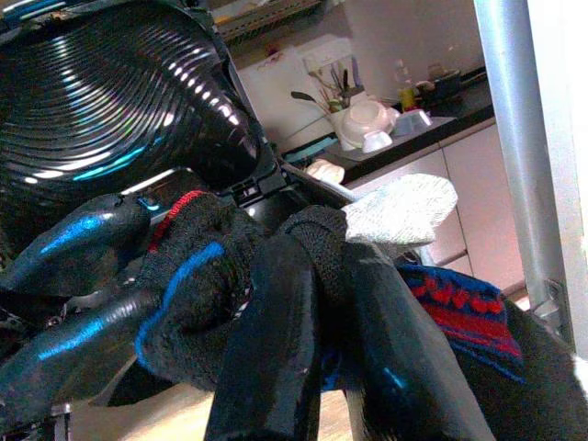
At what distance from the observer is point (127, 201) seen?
122mm

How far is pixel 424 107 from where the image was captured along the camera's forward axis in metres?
1.25

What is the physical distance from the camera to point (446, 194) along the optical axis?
119mm

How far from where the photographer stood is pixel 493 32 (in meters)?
0.24

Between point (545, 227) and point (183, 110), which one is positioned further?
point (183, 110)

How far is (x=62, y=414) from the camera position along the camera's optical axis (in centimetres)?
13.7

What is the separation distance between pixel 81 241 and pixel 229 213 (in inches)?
1.96

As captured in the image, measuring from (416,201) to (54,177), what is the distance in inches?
23.04

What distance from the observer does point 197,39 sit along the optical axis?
21.77 inches

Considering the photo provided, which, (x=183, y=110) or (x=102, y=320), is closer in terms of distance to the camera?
(x=102, y=320)

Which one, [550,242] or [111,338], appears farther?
[550,242]

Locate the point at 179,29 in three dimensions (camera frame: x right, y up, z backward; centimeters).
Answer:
(-16.5, 27.9, -54.5)

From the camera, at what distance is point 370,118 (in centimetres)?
110.8

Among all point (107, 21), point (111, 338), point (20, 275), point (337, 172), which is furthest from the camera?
point (337, 172)

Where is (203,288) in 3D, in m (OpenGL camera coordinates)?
(-0.023, -0.019, -0.096)

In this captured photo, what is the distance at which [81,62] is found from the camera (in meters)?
0.53

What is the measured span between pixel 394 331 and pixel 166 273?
74 millimetres

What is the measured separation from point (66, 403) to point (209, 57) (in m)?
0.53

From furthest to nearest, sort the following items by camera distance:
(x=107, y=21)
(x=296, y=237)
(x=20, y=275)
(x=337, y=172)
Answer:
(x=337, y=172), (x=107, y=21), (x=20, y=275), (x=296, y=237)

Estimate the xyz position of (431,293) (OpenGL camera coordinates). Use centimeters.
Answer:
(3.8, -2.1, -9.9)

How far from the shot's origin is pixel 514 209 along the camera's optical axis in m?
0.29

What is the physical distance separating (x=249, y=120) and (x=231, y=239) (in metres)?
0.56

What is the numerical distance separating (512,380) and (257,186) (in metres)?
0.60
